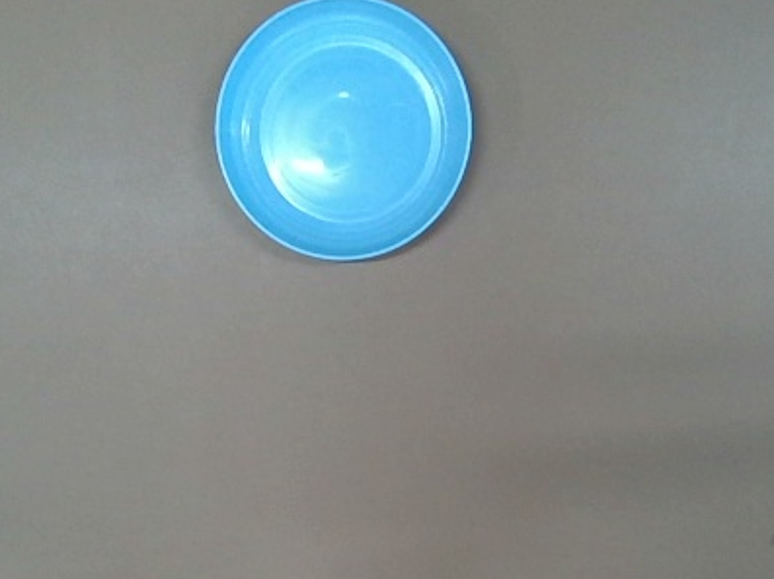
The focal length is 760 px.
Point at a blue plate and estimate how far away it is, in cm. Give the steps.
Location: (344, 115)
Opposite edges: (217, 127), (470, 127)
Size in pixels = 470 - 217 = 253 px
Real size ~ 19.8 cm
Depth = focal length * real size / size in pixels = 760 * 19.8 / 253 = 59.5 cm
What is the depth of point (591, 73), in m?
0.594
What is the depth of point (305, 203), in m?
0.614
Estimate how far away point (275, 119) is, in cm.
60.4
